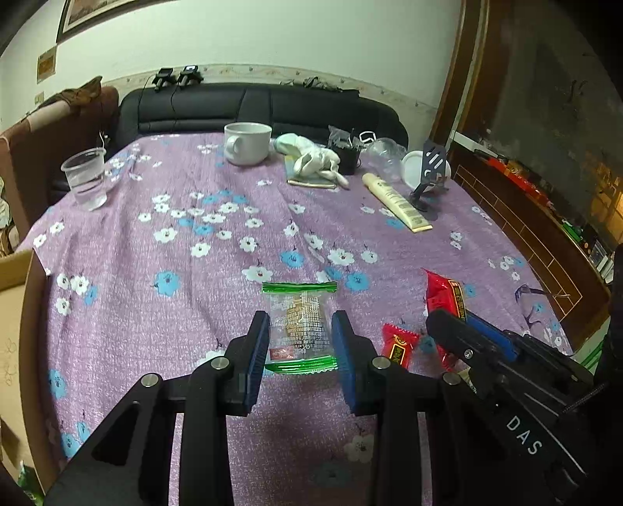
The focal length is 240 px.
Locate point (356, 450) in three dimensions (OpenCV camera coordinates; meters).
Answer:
(0.038, 0.131, 0.118)

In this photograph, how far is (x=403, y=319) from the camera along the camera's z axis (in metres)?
0.209

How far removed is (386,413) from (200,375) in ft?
0.197

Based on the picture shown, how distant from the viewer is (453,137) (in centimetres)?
105.4

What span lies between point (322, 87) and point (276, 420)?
63.01 inches

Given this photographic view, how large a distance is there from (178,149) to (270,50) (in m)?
1.250

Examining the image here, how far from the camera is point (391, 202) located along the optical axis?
0.356 m

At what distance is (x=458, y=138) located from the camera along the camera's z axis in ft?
3.298

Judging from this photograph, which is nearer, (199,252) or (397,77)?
(199,252)

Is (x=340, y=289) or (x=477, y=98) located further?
(x=477, y=98)

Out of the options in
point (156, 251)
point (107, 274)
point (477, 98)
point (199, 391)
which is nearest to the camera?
point (199, 391)

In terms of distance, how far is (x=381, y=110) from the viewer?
127.8 cm

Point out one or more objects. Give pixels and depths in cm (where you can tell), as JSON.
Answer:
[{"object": "red snack bar", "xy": [443, 290], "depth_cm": 12.7}, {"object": "clear green-edged cookie packet", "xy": [300, 326]}]

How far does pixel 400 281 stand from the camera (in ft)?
0.808

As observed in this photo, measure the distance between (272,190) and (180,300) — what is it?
211 mm

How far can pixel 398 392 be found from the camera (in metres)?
0.060

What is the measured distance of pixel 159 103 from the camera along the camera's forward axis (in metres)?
1.003

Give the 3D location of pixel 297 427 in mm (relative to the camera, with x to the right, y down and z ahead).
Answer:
(-1, 113, 128)
